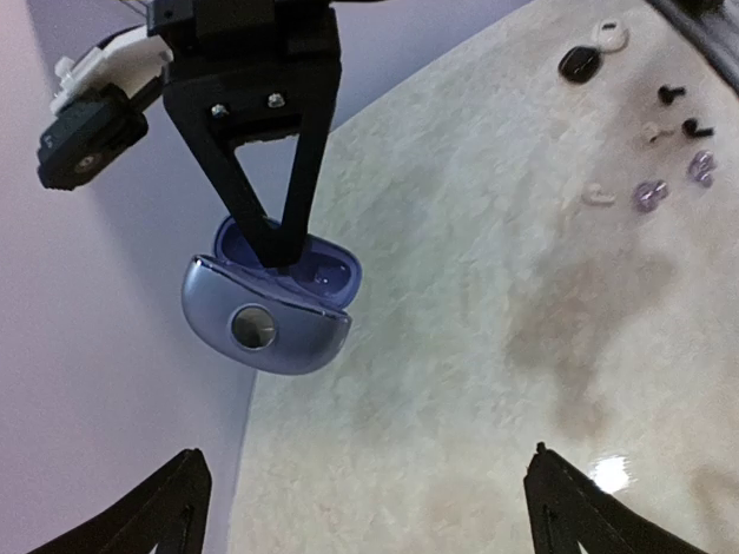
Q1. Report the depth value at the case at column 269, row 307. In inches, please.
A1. 5.2 in

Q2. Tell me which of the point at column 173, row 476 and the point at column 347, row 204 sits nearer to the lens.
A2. the point at column 173, row 476

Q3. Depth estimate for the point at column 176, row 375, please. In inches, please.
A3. 21.1 in

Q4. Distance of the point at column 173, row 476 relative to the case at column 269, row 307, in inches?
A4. 2.6 in

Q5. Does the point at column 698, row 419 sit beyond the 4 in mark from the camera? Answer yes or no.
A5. yes

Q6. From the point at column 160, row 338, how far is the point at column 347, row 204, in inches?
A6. 14.2 in

